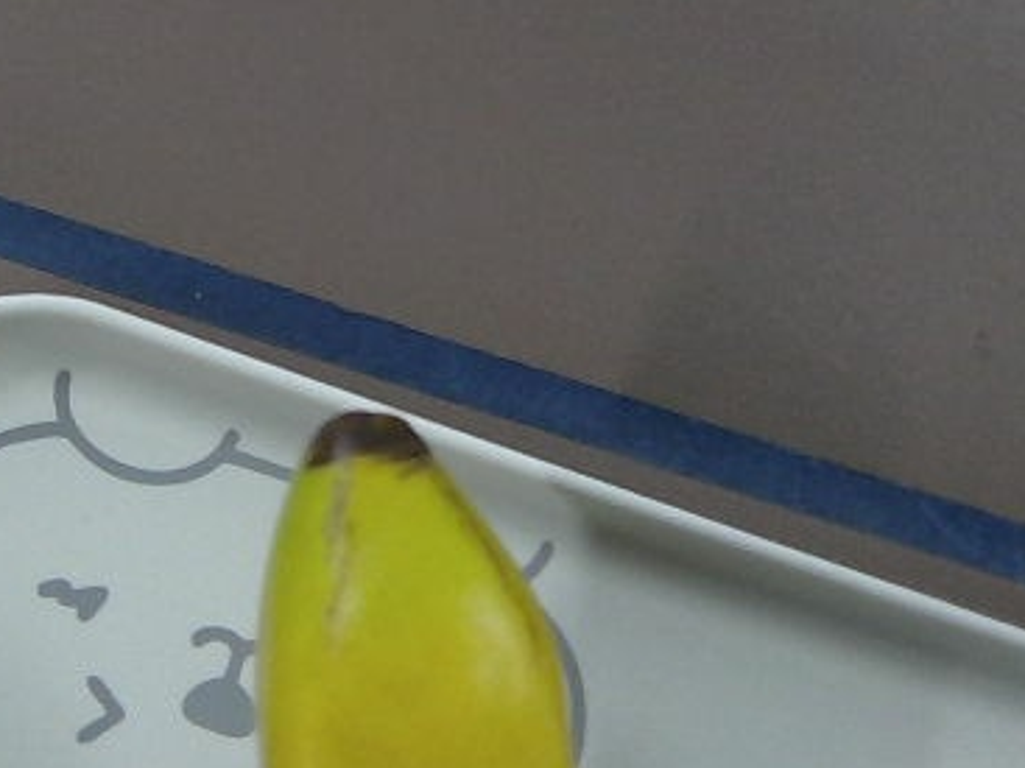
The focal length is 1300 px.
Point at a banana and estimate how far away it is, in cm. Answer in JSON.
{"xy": [417, 766], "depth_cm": 12.8}
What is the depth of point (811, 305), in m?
0.223
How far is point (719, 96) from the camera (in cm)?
22.8
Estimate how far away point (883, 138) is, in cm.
22.8
